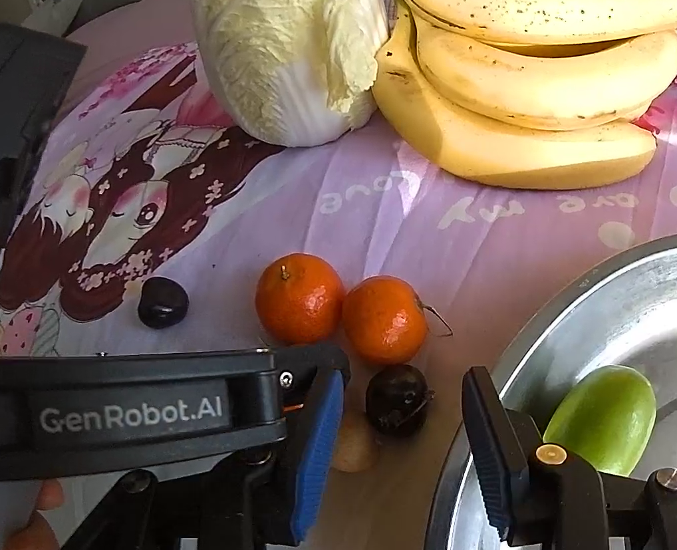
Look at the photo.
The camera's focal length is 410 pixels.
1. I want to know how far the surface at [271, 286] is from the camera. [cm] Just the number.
17.3
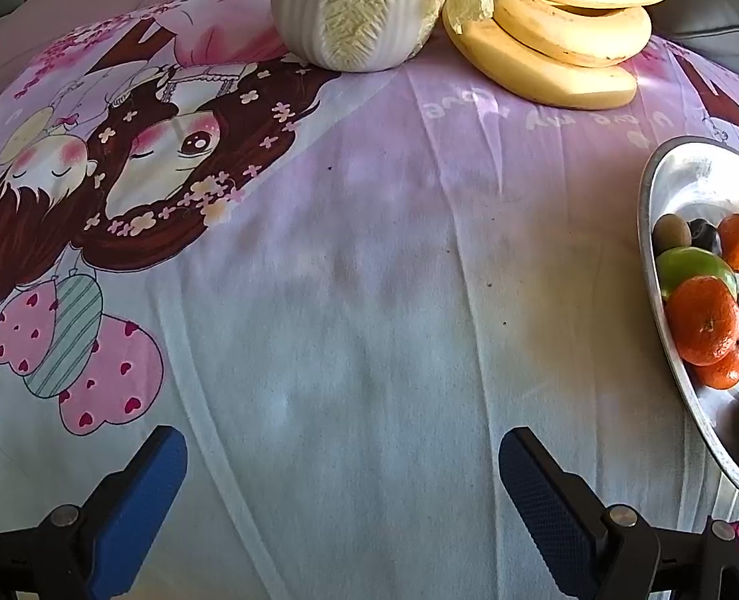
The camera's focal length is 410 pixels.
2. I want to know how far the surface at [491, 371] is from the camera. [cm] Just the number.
16.9
